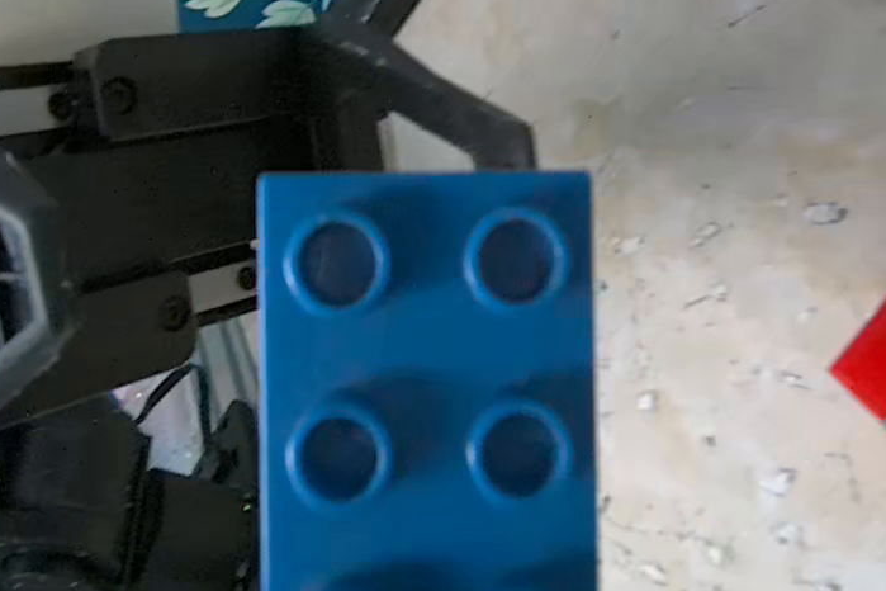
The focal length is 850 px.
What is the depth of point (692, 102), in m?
0.327
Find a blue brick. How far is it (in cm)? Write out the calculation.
Position in the image: (425, 521)
Endpoints: (260, 542), (596, 536)
Apparent span = √((596 - 260)² + (542 - 536)²) = 336 px
Physical span ≈ 3.1 cm
Depth = focal length × physical span / apparent span = 850 × 3.1 / 336 = 7.8 cm
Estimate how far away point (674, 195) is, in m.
0.316
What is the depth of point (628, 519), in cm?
28.2
